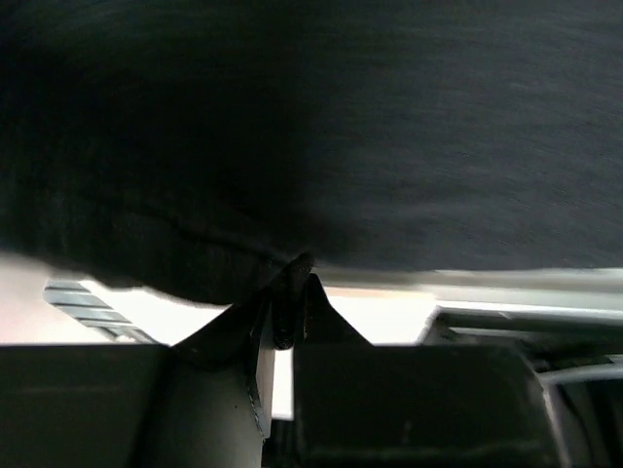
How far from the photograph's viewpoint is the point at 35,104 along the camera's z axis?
109 millimetres

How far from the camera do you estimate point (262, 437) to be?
0.337 feet

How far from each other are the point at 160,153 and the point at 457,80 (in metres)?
0.09

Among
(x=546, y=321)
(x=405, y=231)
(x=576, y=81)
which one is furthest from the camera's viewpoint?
(x=546, y=321)

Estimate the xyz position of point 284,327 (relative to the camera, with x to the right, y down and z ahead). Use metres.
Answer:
(-0.006, 0.029, 0.126)

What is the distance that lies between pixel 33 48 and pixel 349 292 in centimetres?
15.0

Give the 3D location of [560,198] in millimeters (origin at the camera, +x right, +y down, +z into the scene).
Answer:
(76, -12, 112)

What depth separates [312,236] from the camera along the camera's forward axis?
148mm

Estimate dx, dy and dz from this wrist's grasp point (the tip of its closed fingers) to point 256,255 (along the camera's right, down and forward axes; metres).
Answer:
(-0.013, -0.010, 0.001)

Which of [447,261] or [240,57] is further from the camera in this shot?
[447,261]

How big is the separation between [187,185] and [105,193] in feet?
0.11

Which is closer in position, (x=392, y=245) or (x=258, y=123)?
(x=258, y=123)

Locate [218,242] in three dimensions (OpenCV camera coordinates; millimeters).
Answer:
(-33, 2, 147)

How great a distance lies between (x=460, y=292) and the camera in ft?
0.57

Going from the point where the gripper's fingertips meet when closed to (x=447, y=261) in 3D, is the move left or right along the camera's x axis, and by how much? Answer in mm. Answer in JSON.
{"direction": "right", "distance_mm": 62}

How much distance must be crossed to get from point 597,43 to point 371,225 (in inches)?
3.10

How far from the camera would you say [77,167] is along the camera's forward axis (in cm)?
13.0

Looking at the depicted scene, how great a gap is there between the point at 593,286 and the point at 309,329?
0.450 feet

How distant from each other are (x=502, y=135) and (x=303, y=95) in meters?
0.05

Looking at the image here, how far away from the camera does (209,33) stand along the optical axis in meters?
0.09

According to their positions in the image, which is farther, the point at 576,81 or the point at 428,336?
the point at 428,336

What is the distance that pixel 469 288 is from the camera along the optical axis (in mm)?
169

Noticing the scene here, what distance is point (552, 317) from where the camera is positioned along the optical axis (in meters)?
0.19

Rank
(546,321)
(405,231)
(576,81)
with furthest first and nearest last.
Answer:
(546,321)
(405,231)
(576,81)

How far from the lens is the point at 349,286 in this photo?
181mm

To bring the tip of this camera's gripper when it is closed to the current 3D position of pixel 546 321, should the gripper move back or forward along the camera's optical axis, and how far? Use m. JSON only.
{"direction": "forward", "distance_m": 0.043}

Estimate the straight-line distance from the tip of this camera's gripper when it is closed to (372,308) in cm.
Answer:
7.0
